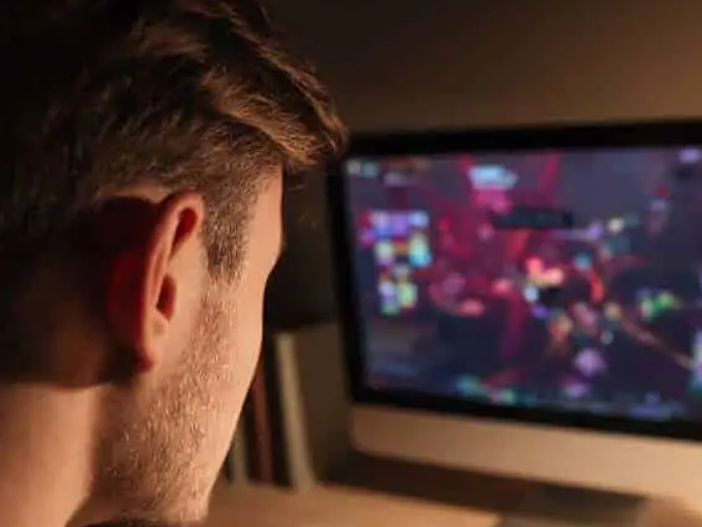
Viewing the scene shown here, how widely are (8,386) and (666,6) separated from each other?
1.04 metres

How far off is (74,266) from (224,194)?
12 centimetres

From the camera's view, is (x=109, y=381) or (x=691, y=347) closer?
(x=109, y=381)

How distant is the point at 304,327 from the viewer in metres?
1.57

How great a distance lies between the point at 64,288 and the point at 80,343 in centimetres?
3

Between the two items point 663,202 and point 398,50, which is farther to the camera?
point 398,50

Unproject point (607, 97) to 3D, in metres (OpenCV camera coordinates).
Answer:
(0.36, -0.24, 1.39)

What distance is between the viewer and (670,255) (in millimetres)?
1127

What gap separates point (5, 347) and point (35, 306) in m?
0.03

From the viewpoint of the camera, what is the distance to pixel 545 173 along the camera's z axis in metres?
1.18

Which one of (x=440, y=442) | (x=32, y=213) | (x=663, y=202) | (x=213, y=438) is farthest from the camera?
(x=440, y=442)

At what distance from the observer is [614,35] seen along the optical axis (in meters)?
1.36

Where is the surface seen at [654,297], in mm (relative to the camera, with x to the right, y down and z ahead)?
(356, 40, 1149)

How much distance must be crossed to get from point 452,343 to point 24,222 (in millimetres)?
808

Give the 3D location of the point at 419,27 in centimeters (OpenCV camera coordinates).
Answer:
(11, -36, 153)

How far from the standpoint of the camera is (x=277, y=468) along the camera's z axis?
1.52 meters

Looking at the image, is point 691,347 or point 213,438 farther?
point 691,347

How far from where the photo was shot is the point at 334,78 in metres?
1.63

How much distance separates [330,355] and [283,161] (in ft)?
2.82

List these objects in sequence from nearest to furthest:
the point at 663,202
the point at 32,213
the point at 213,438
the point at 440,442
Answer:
the point at 32,213
the point at 213,438
the point at 663,202
the point at 440,442

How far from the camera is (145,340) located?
626mm

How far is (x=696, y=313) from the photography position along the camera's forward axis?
1.13m

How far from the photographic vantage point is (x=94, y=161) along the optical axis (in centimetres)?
60
